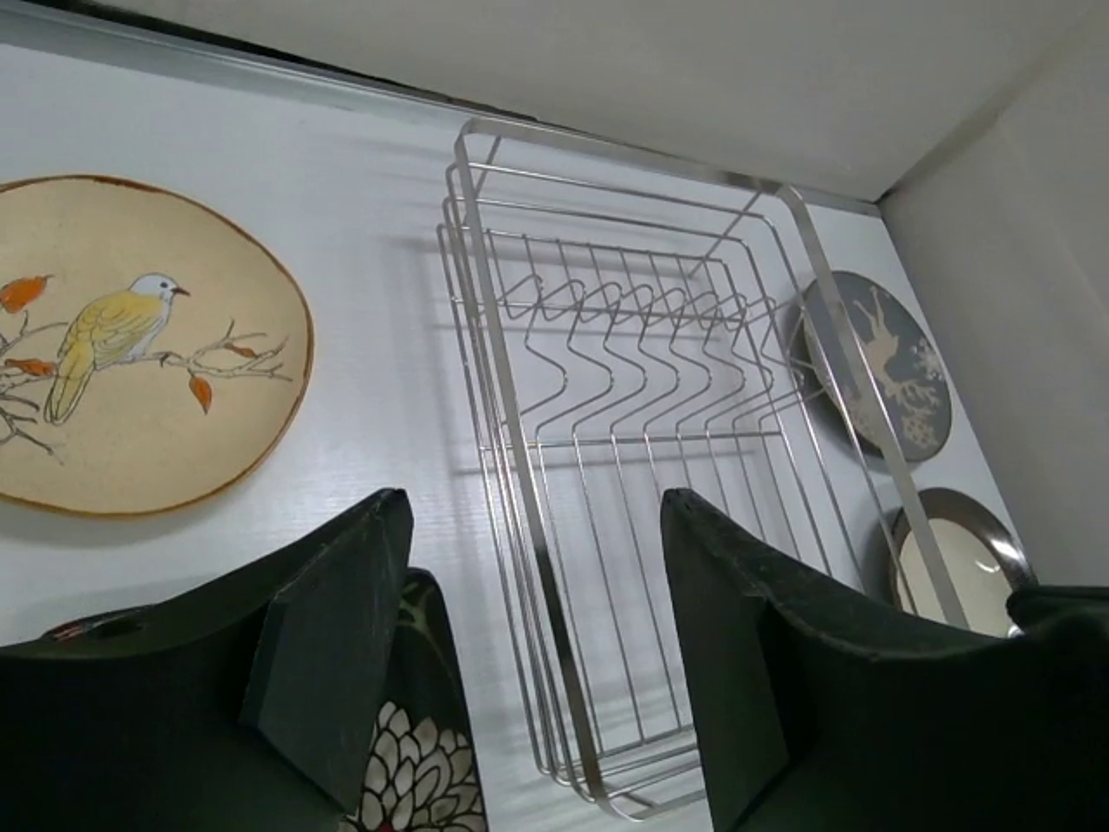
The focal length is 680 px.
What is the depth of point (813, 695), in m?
0.061
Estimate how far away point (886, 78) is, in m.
0.687
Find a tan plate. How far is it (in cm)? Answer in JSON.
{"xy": [156, 330], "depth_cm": 38.2}
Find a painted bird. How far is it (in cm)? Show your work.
Location: (113, 330)
Endpoints: (47, 397), (167, 277)
Size in the image = sqrt((167 - 47)^2 + (397 - 277)^2) = 170 px
Real size ≈ 9.3 cm
Depth = focal length * real size / size in the image = 680 * 9.3 / 170 = 37.2 cm
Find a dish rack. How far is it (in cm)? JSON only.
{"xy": [626, 293], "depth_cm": 56.6}
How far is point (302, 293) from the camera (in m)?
0.417
